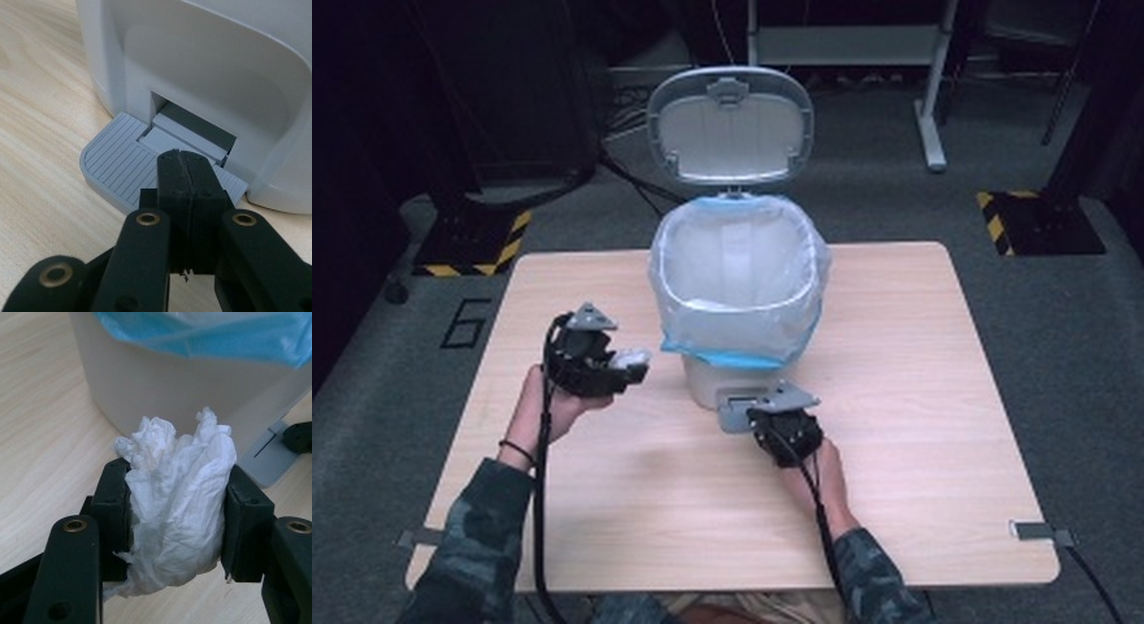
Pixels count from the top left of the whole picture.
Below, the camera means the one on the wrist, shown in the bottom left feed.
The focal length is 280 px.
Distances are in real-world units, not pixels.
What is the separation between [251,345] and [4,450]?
236 mm

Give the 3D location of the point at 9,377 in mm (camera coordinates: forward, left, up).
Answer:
(291, 155, 96)

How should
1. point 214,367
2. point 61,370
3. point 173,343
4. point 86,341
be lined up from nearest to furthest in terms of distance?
1. point 173,343
2. point 214,367
3. point 86,341
4. point 61,370

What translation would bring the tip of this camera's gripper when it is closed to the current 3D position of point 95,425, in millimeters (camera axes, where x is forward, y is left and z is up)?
(155, 64, 48)

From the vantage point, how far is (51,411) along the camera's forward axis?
0.900 ft

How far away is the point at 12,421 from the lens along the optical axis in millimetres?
267

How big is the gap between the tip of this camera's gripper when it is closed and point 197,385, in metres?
0.068

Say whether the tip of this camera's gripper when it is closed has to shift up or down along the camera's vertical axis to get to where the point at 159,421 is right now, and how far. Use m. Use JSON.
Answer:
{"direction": "up", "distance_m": 0.025}

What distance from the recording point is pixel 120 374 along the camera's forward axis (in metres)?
0.190

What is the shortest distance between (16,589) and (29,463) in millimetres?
205

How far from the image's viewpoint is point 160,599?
20.6 centimetres

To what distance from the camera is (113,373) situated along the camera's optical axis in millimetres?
197

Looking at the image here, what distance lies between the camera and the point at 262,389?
0.138 meters

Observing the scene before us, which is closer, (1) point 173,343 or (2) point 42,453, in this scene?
(1) point 173,343

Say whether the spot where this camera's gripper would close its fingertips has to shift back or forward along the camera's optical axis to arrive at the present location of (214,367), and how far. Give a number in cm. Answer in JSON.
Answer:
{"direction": "forward", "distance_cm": 2.2}

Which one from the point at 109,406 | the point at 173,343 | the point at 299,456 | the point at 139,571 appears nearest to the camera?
the point at 139,571

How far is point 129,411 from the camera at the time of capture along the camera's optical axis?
219 mm

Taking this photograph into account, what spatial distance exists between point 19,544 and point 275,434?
23.8 centimetres

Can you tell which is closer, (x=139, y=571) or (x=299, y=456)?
(x=139, y=571)

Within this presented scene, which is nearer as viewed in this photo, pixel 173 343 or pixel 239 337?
pixel 239 337

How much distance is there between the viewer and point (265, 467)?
0.809 ft

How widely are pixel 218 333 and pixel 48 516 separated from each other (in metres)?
0.191

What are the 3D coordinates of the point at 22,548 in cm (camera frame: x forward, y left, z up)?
(21.5, 10.4, -6.3)

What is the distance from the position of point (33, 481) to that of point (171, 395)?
14.5 centimetres

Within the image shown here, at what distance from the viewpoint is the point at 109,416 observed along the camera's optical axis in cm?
26.0

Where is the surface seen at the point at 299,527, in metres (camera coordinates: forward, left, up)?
(0.071, -0.036, -0.015)

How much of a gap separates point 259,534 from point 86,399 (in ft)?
0.804
